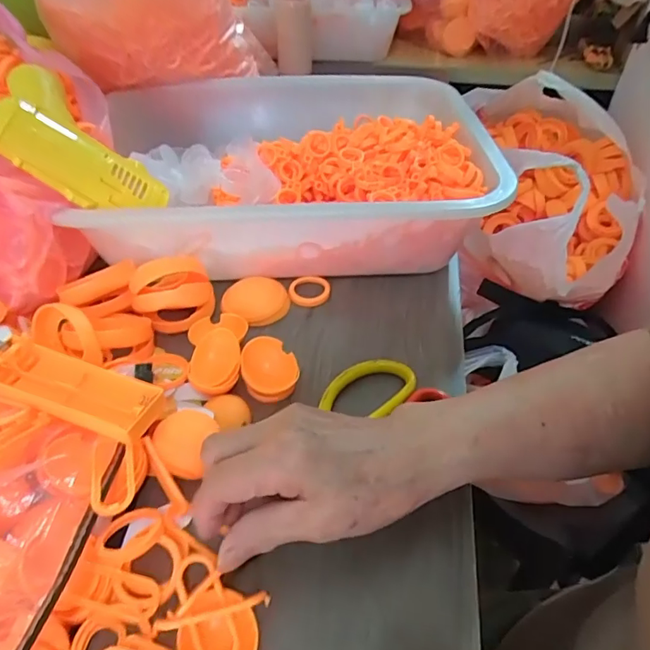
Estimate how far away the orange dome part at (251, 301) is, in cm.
41.6
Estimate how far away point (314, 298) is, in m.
0.426
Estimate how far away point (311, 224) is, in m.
0.453
